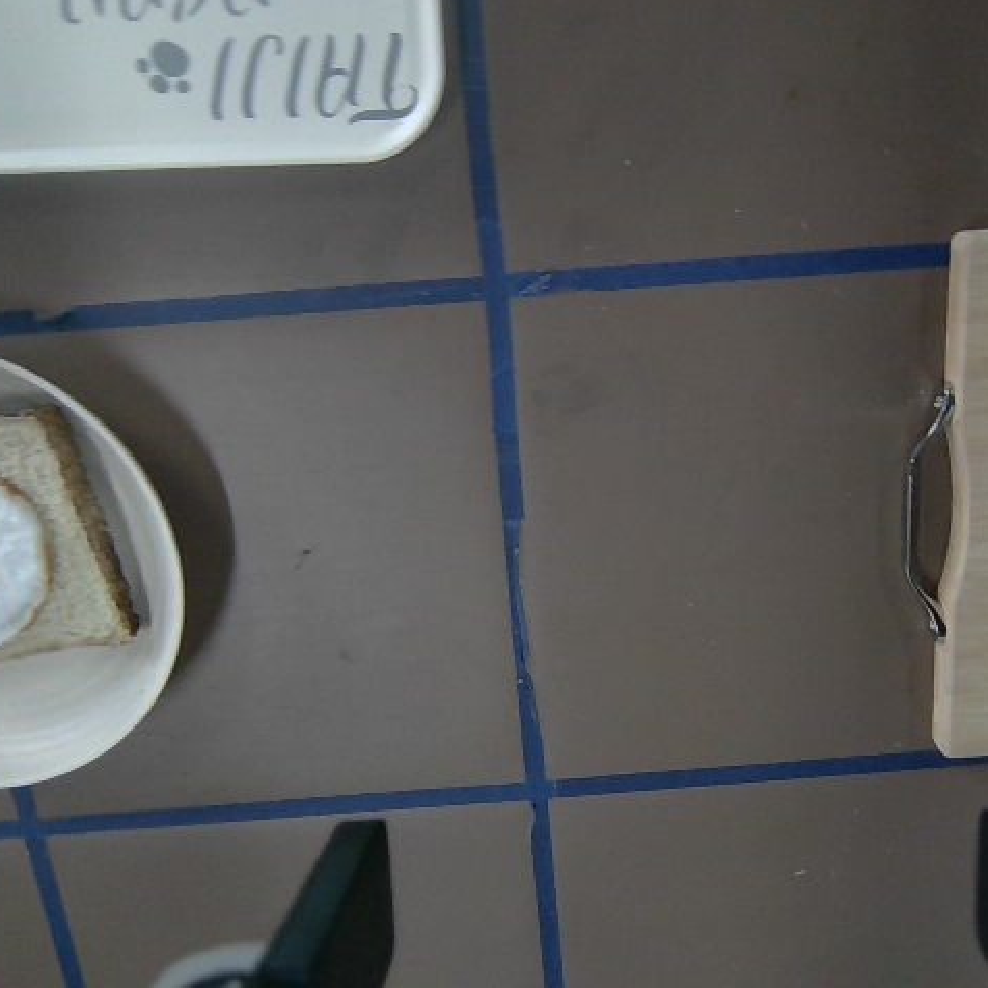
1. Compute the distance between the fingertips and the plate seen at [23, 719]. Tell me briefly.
roughly 401 mm
